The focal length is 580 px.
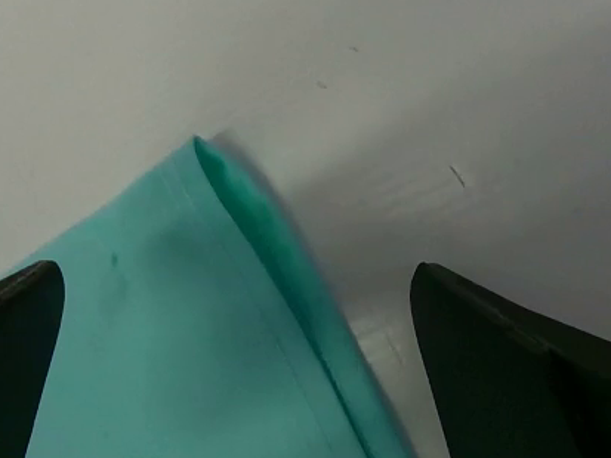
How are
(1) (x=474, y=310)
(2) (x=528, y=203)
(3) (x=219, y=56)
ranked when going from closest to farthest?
(1) (x=474, y=310)
(2) (x=528, y=203)
(3) (x=219, y=56)

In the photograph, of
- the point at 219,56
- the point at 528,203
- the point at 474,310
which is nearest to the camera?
the point at 474,310

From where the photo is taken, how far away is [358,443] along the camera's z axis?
0.162 meters

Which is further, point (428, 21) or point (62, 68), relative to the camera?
point (62, 68)

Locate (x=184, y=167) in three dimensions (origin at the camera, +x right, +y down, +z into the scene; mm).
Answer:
(-37, -19, 174)

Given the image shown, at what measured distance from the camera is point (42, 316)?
5.13 inches

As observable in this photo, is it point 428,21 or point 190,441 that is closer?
point 428,21

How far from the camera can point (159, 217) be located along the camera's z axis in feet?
0.583

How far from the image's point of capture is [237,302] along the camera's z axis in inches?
6.74

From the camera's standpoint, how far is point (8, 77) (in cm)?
19.6

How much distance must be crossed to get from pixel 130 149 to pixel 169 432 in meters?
0.089

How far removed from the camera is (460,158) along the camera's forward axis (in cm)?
15.1

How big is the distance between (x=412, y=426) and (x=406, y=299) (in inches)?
1.30

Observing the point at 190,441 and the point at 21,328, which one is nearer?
the point at 21,328

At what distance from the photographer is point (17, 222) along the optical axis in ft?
0.644

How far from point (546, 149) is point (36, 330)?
0.127m

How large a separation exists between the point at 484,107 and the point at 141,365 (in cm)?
12.6

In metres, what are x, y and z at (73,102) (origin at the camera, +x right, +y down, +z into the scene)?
(-0.078, -0.043, 0.187)

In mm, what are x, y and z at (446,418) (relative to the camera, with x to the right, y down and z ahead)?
(29, 40, 130)

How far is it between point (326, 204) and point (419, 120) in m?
0.033

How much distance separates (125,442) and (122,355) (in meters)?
0.028

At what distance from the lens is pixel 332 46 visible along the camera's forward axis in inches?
6.30

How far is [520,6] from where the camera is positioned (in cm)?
14.6
